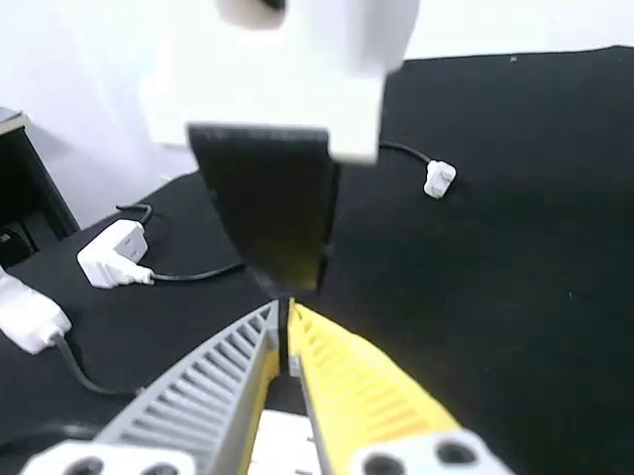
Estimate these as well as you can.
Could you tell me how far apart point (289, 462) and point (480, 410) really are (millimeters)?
82 mm

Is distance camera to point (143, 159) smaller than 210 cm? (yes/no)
yes

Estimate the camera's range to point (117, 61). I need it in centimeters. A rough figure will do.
117 cm

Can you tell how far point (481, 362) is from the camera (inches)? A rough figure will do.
8 in

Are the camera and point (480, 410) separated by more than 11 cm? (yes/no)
yes

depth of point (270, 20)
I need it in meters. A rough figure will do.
0.06 m

